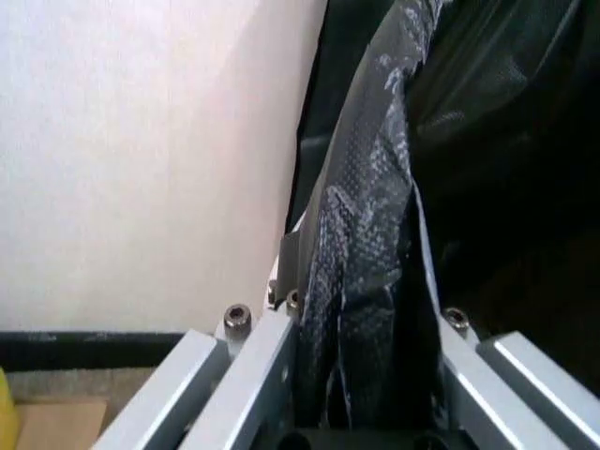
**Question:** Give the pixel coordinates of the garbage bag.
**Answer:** 361,309

